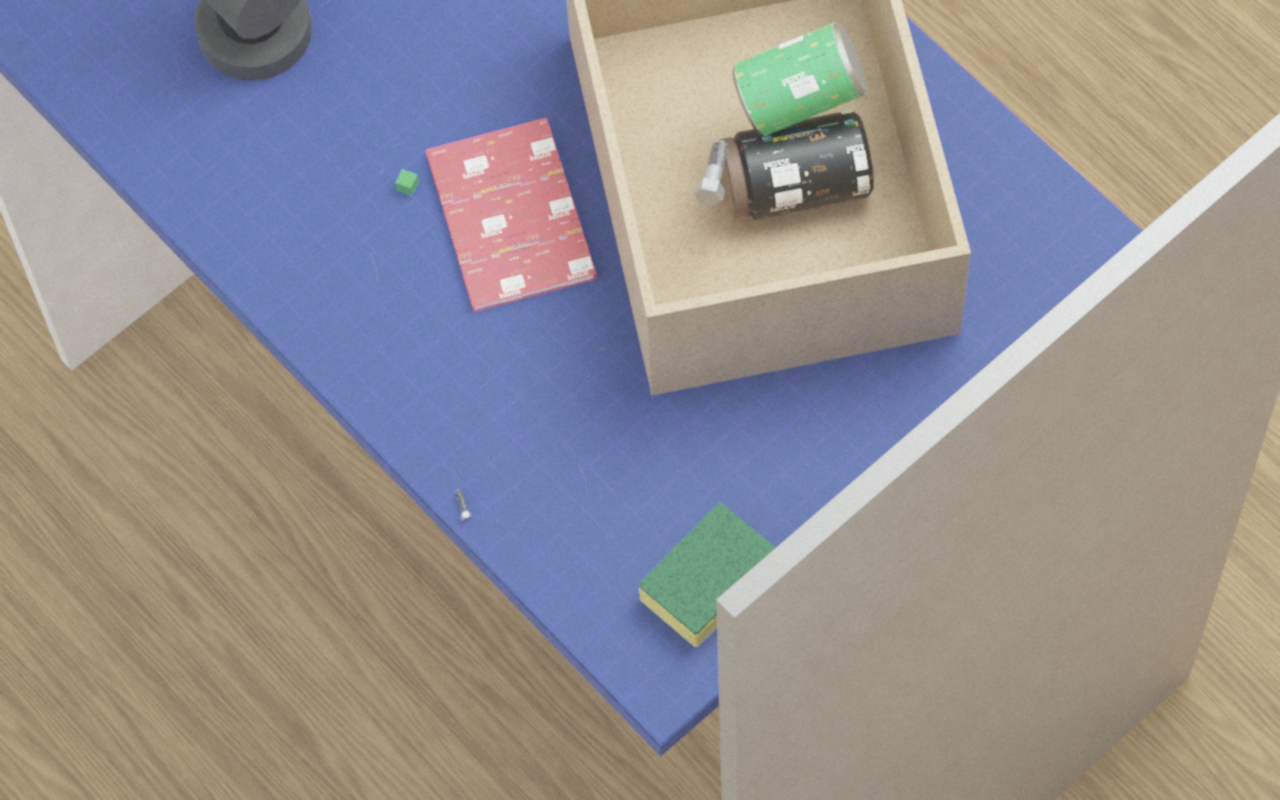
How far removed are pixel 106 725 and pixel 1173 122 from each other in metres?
1.511

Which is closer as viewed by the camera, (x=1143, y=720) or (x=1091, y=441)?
(x=1091, y=441)

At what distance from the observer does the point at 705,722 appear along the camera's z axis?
167.38 inches

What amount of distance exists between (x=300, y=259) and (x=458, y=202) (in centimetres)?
16.2

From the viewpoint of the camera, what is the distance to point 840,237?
351.0 cm

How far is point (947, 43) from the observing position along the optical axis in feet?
15.155

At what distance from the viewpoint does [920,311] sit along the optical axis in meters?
3.404

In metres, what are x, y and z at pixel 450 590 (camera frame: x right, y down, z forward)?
(-0.225, 0.226, 4.329)

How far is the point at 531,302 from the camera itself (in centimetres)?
349.4

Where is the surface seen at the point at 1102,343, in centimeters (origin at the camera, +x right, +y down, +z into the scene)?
(37.4, -4.6, 295.0)

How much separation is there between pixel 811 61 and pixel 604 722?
1116 millimetres

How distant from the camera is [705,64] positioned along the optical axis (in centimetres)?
359.4

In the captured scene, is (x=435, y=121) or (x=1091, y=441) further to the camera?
(x=435, y=121)

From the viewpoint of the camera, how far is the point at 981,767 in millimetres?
3783

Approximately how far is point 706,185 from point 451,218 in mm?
269

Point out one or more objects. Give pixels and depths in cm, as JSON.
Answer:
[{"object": "jar", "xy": [798, 167], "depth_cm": 345.2}, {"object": "book", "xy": [510, 215], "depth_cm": 352.1}]

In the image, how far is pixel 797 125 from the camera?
3.473 meters
